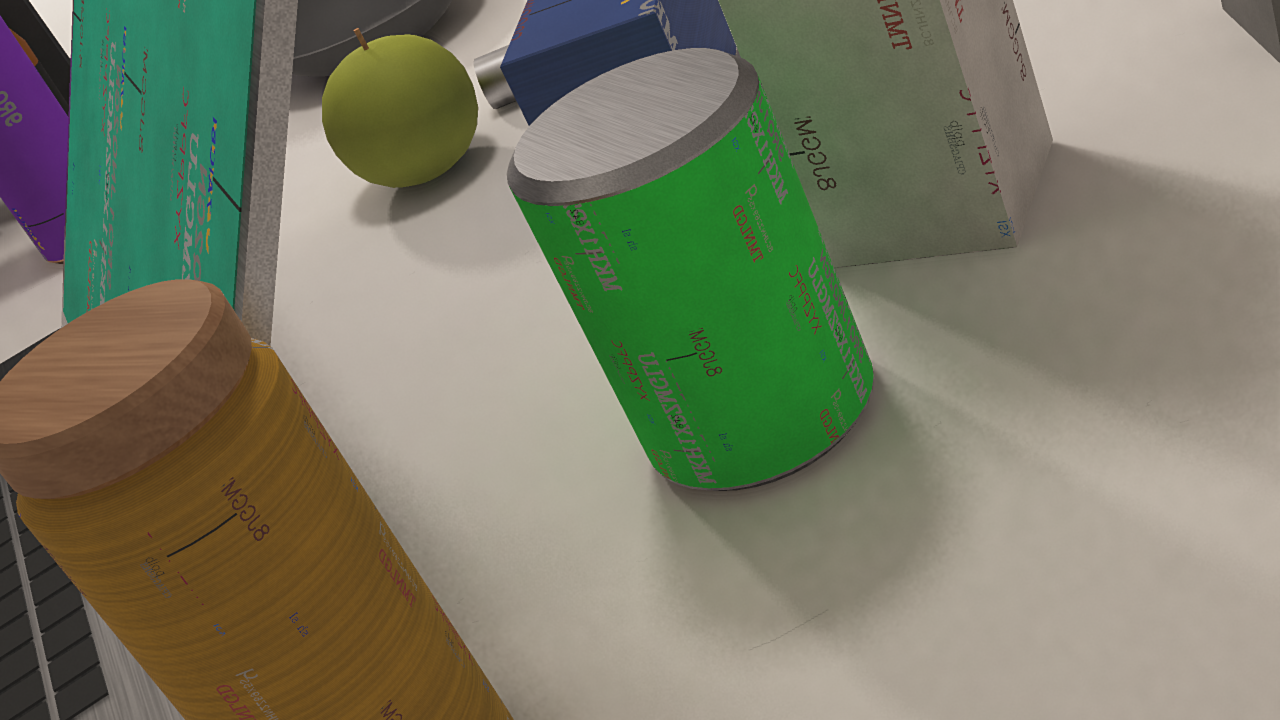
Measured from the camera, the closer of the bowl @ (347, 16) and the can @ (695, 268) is the can.
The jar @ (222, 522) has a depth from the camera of 31.1cm.
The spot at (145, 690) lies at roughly 46.3cm from the camera.
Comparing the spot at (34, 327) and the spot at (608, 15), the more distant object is the spot at (34, 327).
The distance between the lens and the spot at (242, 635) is 32.2cm.
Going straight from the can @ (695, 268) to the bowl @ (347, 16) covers 63.3cm.
